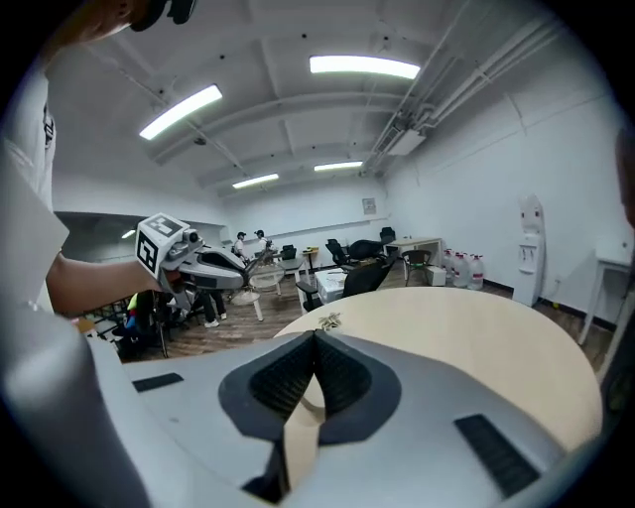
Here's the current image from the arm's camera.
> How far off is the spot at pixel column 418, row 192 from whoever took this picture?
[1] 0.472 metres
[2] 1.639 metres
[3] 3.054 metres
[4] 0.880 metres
3
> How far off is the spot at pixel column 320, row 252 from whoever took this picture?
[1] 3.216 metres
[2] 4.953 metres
2
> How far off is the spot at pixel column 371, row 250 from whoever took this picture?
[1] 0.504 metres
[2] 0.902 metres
2
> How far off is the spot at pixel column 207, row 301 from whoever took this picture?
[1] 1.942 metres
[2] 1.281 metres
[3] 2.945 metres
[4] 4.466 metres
1
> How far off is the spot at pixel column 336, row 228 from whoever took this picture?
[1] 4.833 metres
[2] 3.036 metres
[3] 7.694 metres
1
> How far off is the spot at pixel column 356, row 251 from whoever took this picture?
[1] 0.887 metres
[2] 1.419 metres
1
